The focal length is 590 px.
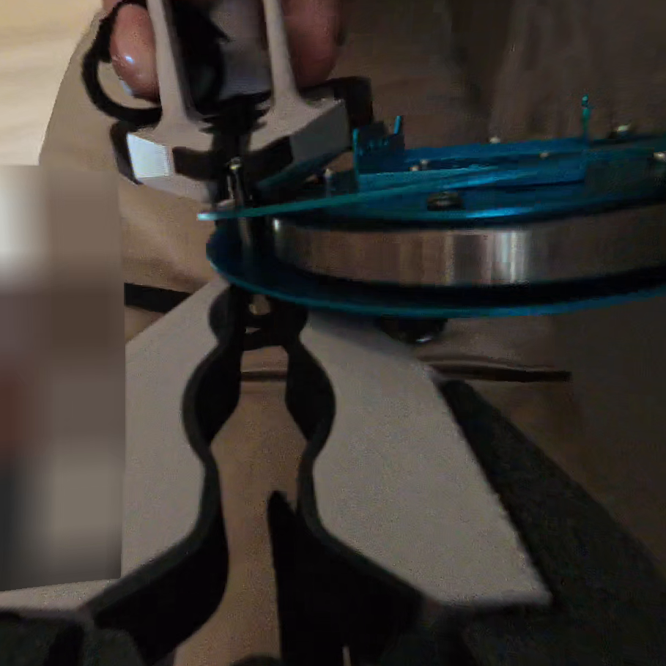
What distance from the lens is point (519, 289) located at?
98 mm

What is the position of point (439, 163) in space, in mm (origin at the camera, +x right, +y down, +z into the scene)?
(22, -38, 133)

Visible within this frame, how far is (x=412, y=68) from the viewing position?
0.392 metres

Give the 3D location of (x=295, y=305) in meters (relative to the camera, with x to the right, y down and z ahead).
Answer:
(-0.009, -0.006, 0.116)

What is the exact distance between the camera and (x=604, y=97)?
0.646 ft

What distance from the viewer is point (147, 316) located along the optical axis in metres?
0.380

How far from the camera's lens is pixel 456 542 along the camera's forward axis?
7.2 cm

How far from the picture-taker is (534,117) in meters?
0.258

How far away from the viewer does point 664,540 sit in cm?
18.1

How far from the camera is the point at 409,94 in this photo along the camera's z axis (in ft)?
1.235

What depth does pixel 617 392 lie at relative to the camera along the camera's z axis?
0.203m

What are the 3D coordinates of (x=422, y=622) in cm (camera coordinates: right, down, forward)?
(0.9, 3.0, 6.4)
